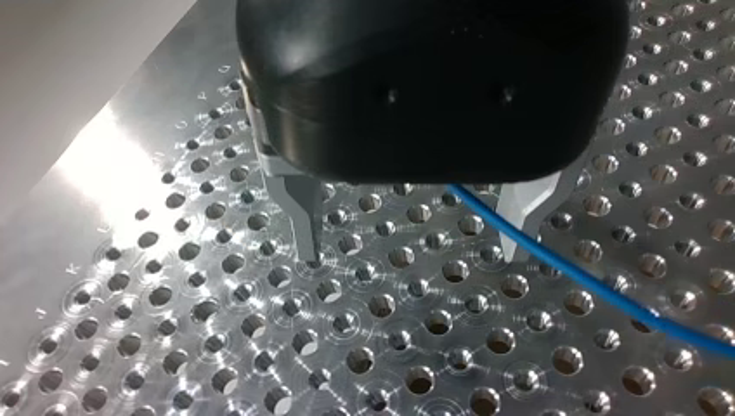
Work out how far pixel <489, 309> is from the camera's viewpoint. 17.5 cm
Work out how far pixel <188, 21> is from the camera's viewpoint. 29.8 cm
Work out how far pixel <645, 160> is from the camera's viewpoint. 19.9 cm
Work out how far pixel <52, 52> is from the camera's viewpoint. 30.9 cm
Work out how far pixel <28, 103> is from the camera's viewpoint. 28.5 cm
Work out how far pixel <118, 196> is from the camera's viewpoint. 22.9 cm
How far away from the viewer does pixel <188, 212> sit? 21.8 cm
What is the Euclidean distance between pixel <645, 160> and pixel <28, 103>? 30.4 cm
